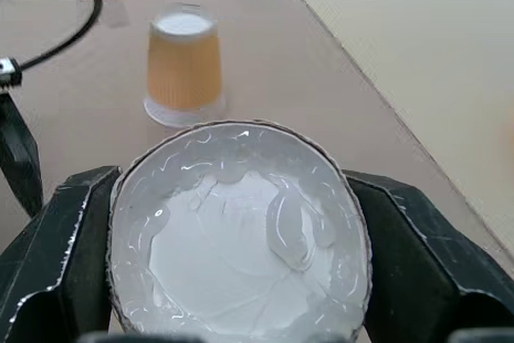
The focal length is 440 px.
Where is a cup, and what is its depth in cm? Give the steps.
Position in the image: (184, 84)
Opposite edges: (148, 66), (220, 66)
Span in pixels = 220 - 148 = 72 px
Physical span ≈ 6.1 cm
Depth = focal length * physical span / span in pixels = 440 * 6.1 / 72 = 37.3 cm
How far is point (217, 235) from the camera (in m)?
0.091
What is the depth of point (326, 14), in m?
0.580
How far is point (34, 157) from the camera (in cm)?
21.3
